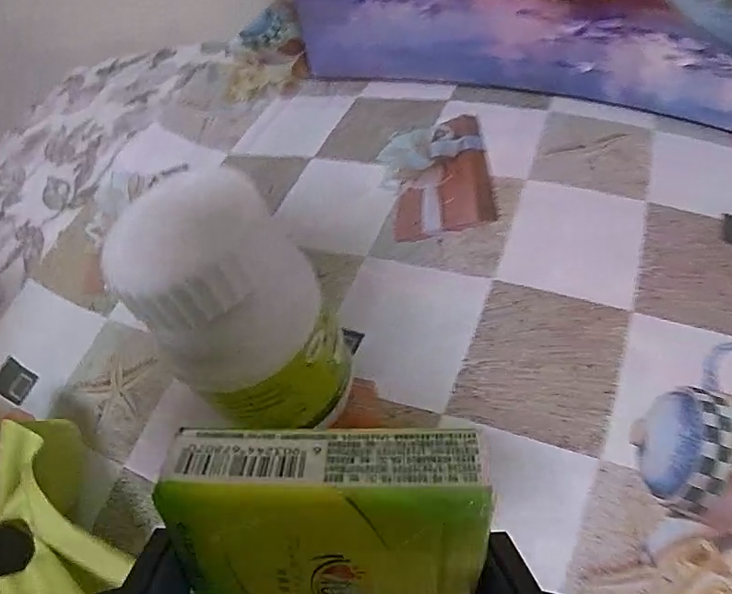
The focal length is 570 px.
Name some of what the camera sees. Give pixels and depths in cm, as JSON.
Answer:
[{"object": "green pack", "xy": [328, 534], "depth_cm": 9.5}, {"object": "white jar", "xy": [231, 304], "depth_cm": 14.9}, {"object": "worktop", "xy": [572, 331], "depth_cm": 21.7}]

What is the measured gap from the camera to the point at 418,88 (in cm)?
34.9

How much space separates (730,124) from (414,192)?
192 millimetres

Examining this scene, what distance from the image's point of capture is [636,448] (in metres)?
0.182

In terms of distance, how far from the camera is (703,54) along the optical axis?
0.253 m

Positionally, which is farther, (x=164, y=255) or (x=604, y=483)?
(x=604, y=483)

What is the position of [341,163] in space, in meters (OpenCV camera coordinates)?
(-0.013, -0.076, 0.316)

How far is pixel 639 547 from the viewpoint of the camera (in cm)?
16.1

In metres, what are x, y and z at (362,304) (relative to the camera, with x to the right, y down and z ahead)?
(-0.001, 0.003, 0.250)

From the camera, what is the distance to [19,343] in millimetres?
270

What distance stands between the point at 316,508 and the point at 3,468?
0.170 meters

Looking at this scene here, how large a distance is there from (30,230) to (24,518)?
26.8 cm

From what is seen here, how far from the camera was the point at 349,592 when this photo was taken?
100 millimetres

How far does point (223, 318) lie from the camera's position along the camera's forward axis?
0.499 feet

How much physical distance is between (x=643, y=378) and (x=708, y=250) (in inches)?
3.07

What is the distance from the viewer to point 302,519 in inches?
3.70

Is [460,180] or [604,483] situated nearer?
[604,483]

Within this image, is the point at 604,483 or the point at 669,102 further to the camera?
the point at 669,102
